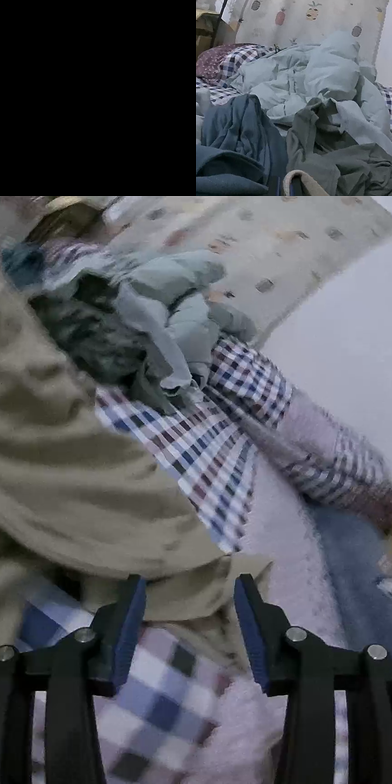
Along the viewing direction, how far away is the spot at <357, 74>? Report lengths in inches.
Around 23.5 in.
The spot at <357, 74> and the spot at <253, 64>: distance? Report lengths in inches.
Around 18.1 in.
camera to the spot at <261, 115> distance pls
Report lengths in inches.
Around 15.6 in.
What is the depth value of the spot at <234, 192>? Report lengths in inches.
Around 6.1 in.
